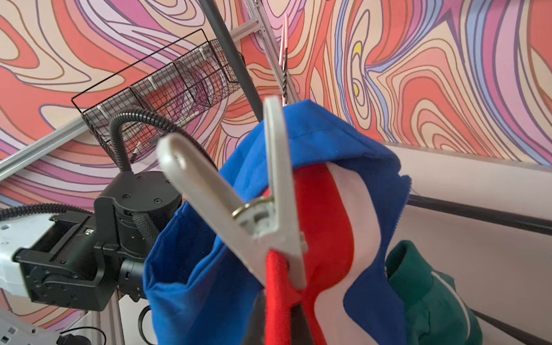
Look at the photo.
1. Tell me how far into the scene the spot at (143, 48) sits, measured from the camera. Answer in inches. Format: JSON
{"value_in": 26.4}
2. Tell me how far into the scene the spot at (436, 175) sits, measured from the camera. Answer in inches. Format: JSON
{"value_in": 22.0}
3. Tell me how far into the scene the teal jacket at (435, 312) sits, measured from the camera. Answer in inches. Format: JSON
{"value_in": 9.5}
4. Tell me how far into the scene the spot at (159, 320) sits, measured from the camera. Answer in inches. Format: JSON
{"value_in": 5.1}
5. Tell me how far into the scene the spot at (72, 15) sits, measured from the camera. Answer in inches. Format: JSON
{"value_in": 23.0}
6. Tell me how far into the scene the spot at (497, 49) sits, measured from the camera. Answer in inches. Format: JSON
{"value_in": 17.5}
